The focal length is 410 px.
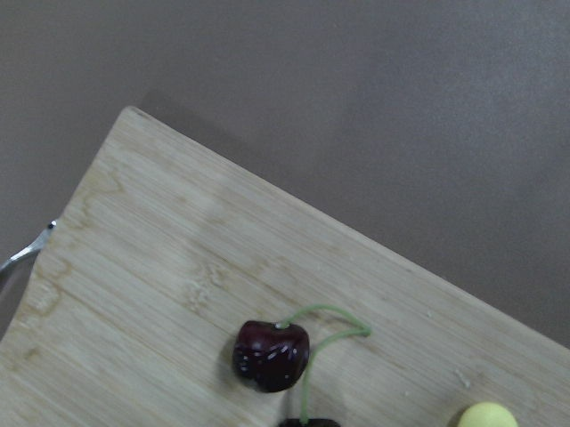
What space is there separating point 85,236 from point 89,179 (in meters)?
0.03

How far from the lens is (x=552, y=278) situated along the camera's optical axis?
0.579 ft

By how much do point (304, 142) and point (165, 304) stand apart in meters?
0.10

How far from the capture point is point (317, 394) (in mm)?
167

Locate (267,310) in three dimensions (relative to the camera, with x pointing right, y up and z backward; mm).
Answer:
(-8, -41, -171)

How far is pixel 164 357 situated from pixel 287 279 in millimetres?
61

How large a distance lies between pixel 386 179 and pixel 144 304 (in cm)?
12.0

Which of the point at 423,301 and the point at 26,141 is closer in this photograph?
the point at 423,301

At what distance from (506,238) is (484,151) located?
4.0cm

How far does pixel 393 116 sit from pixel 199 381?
0.14 meters

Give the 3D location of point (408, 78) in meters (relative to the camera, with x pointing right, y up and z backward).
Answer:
(0.056, 0.062, -0.190)

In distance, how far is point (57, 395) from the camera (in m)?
0.18

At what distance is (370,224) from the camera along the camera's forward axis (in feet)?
0.61

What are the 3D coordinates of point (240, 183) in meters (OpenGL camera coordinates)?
(-0.020, 0.012, -0.178)

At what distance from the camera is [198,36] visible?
20.2 centimetres

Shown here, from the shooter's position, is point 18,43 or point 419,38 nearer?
point 419,38

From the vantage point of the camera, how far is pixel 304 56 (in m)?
0.20

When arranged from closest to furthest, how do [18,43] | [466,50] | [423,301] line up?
1. [423,301]
2. [466,50]
3. [18,43]

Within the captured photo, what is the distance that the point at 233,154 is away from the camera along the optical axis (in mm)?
194

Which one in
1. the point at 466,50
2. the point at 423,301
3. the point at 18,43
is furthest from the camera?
the point at 18,43

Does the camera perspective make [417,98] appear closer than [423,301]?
No

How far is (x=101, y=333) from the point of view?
17.7 cm

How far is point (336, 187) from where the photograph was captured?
18.8 centimetres
